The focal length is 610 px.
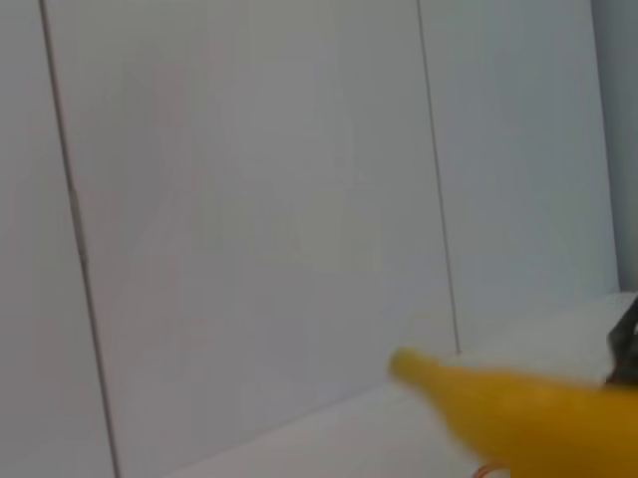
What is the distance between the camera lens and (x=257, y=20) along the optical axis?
0.530m

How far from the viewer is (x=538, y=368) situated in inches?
24.26

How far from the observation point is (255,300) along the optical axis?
21.05 inches

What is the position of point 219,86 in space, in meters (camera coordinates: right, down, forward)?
(-0.077, -0.130, 0.509)

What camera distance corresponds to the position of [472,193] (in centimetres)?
70.7

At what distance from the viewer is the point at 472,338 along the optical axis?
2.337ft

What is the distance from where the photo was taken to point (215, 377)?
1.683 ft

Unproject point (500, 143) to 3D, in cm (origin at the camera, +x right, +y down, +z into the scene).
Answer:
(22.7, -11.8, 73.7)

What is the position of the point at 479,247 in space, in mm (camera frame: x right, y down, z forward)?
(197, 7, 718)

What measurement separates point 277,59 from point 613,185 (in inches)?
23.26

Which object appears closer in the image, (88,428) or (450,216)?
(88,428)

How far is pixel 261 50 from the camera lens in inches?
21.00

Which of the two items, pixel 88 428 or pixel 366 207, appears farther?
pixel 366 207

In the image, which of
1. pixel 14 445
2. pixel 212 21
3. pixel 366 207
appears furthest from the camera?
pixel 366 207

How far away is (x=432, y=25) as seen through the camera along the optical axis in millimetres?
661

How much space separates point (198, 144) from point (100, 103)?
83 millimetres

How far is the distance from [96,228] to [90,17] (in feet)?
0.505

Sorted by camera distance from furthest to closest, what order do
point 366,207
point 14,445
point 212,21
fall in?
point 366,207, point 212,21, point 14,445

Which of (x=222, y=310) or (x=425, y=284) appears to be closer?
(x=222, y=310)

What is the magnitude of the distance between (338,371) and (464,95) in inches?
13.56

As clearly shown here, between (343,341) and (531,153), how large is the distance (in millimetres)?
369

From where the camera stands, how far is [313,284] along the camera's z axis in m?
0.573

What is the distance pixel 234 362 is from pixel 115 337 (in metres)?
0.108
